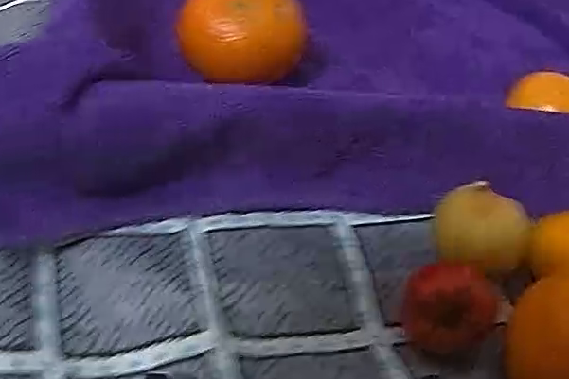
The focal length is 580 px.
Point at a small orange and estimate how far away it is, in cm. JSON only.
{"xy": [242, 30], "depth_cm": 17.0}
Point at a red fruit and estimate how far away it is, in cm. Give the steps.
Pixel: (453, 303)
Opposite edges: (451, 263), (451, 355)
Size in the image = 355 − 263 = 92 px
Real size ≈ 2.3 cm
Distance from the camera = focal length × real size / size in the image = 580 × 2.3 / 92 = 14.5 cm
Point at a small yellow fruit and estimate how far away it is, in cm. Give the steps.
Pixel: (479, 227)
Opposite edges: (434, 212), (529, 242)
Size in the image = √((529 − 434)² + (242 − 212)²) = 100 px
Real size ≈ 2.7 cm
Distance from the camera = focal length × real size / size in the image = 580 × 2.7 / 100 = 15.7 cm
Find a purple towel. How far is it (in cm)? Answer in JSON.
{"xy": [432, 1], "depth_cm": 26.0}
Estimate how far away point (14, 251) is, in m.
0.137
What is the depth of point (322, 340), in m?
0.141
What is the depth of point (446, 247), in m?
0.153
